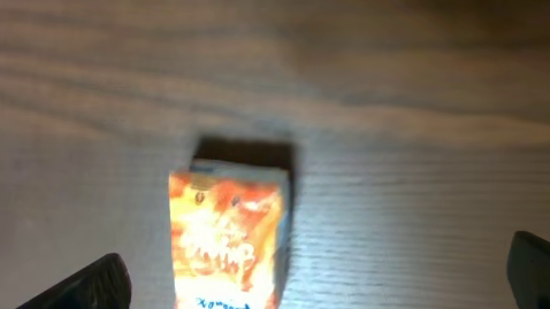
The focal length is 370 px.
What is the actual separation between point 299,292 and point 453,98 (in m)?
0.129

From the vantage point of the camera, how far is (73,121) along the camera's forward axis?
203mm

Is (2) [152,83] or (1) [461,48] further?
(2) [152,83]

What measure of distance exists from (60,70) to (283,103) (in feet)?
0.379

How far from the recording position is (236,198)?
0.544 ft

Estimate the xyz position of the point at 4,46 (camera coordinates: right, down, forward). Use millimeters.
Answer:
(-137, -55, 198)

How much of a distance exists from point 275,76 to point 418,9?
2.79 inches

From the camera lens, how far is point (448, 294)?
0.190 m

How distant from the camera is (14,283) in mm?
240

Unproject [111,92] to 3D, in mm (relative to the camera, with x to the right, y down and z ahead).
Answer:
(-82, -32, 194)

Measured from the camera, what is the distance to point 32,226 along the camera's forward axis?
0.226 meters

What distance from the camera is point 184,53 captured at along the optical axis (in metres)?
0.182

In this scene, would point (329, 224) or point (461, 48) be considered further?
point (329, 224)

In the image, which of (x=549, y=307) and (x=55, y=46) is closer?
(x=549, y=307)

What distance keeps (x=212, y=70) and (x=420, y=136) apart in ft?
0.343

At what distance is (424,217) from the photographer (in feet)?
0.596

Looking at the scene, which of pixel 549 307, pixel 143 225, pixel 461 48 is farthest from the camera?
pixel 143 225

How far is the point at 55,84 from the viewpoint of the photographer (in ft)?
0.653

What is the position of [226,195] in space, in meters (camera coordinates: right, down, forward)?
(-0.021, 0.018, 0.166)

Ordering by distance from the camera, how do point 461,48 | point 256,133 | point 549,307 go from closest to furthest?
point 549,307 < point 461,48 < point 256,133

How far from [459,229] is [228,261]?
0.113 m

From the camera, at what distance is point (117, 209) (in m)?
0.213

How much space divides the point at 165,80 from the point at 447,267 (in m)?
0.171
